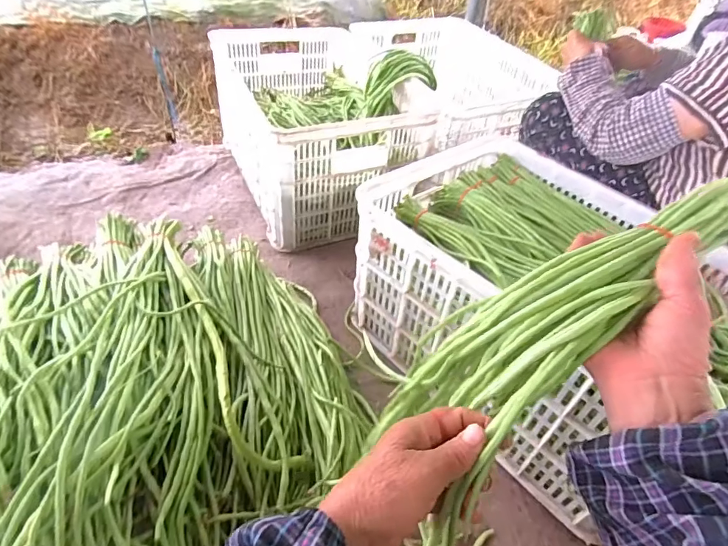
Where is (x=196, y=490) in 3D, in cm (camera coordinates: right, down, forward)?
(-20.9, 27.2, 54.3)

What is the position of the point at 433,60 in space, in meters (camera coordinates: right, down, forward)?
(0.234, -0.720, 1.468)

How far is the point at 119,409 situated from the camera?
0.528 m

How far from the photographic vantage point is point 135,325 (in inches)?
24.31

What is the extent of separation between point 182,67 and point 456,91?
1.822 meters

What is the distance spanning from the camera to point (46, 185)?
3.812 ft

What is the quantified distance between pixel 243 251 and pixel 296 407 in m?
0.326

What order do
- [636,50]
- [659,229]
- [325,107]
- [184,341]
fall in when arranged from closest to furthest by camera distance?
[659,229], [184,341], [636,50], [325,107]

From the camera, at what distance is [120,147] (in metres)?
2.239

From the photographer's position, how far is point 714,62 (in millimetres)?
627

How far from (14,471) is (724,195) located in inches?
27.32

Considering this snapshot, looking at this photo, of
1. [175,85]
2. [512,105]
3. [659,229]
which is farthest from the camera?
[175,85]

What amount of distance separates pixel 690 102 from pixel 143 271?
0.884 metres

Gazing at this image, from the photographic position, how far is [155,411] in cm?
55.2

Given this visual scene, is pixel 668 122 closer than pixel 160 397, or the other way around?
pixel 160 397

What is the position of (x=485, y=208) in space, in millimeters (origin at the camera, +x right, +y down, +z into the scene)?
(209, -111, 745)

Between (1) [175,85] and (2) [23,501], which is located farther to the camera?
(1) [175,85]

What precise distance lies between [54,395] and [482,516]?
0.626 m

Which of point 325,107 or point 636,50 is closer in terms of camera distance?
point 636,50

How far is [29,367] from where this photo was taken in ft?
1.759

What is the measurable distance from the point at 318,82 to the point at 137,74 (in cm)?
158.7

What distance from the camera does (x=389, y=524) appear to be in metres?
0.258

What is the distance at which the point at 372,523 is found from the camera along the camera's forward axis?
25.3 cm
